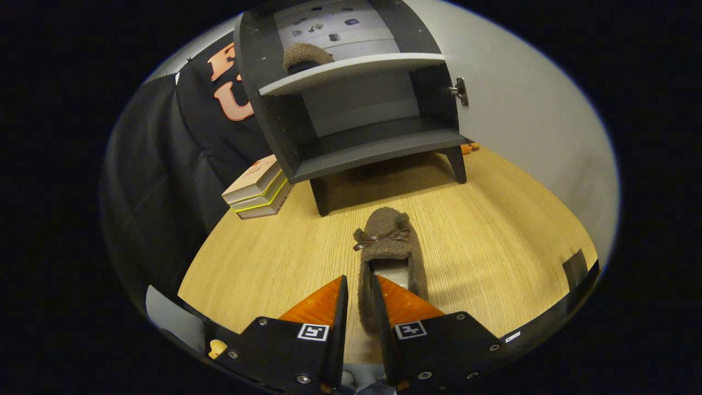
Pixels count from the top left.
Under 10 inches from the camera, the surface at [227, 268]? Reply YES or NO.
NO
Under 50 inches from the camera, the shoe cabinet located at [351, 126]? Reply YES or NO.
YES
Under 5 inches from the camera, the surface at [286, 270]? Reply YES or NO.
NO
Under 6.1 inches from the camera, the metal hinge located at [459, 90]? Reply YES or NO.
NO
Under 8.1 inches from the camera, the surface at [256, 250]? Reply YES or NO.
NO
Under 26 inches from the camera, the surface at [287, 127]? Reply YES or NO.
YES
